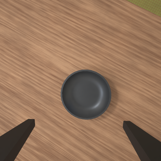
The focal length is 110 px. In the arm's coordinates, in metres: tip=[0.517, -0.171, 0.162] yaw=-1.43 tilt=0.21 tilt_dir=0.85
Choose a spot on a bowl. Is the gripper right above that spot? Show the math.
Bowl: at (86, 94)
Where the gripper would land: (88, 93)
Error right in the image ≈ -0.005 m
Error up in the image ≈ -0.002 m
Image right, in the arm's axes = (cos(yaw), sin(yaw)) = (cos(-1.43), sin(-1.43)) = (0.140, -0.990)
Image up, in the arm's axes = (-sin(yaw), cos(yaw)) = (0.990, 0.140)
Move = error right · image right + error up · image up = -0.005 · (0.140, -0.990) + (-0.002) · (0.990, 0.140) = (-0.003, 0.005) m
Goal = tip + move = (0.517, -0.171) + (-0.003, 0.005) = (0.514, -0.166) m
Distance to move = √((-0.003)² + 0.005²) = 0.006 m
Lined up (within 0.02 m)? 0.006 < 0.02, so yes
